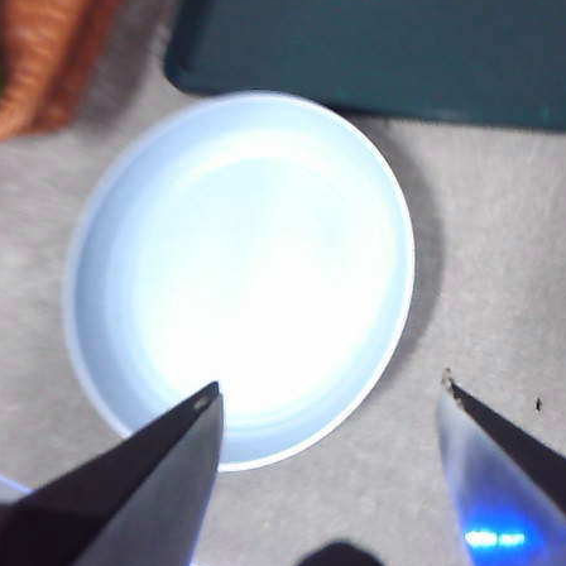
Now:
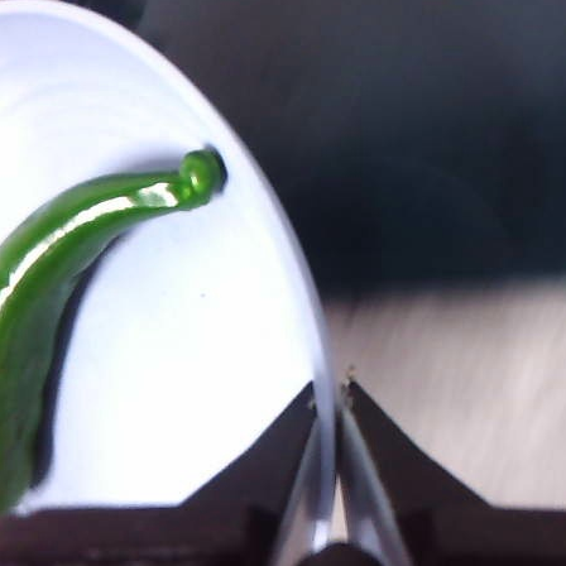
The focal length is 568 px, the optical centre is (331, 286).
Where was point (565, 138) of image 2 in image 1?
[558, 39]
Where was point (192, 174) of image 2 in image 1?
out of view
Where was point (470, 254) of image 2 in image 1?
[479, 97]
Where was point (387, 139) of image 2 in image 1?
[444, 15]
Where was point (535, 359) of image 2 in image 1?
[500, 171]
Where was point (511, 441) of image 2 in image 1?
[468, 221]
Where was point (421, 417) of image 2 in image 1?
[410, 200]
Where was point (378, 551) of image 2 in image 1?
on the gripper
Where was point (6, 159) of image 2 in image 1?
out of view
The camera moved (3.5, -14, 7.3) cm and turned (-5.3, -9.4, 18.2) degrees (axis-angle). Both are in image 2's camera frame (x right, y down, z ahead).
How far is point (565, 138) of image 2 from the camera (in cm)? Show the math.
In image 1: (558, 39)
Lens distortion: small
Corrected for the turn = (558, 39) rotated by (5.3, 9.4, -18.2) degrees = (576, -131)
Parallax in y = -131 - 138 = -269 px
Pixels from centre = -131 - 286 = -417 px
Depth = (focal length · move down - pixels from centre · move ahead) / parallax = (568 · (-14) - (-417) · 7.3) / (-269) = (-7952 - (-3044.1)) / (-269) = -4907.9 / (-269) = 18.2 cm
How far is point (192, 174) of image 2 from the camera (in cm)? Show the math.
In image 1: out of view, so can't triangulate
Depth ≈ 13.7 cm
